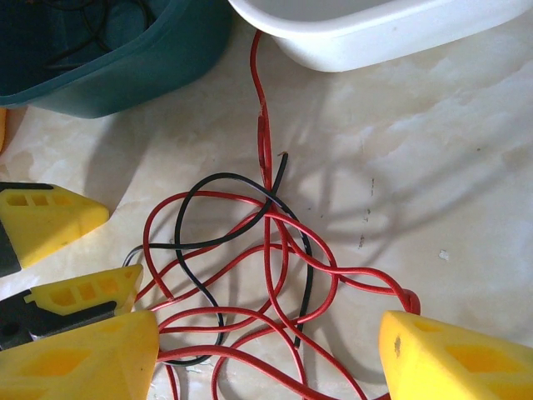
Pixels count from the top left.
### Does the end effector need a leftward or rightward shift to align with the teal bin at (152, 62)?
left

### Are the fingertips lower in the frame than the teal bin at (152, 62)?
yes

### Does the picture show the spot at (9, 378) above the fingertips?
no

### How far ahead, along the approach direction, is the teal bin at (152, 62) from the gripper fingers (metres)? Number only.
0.111

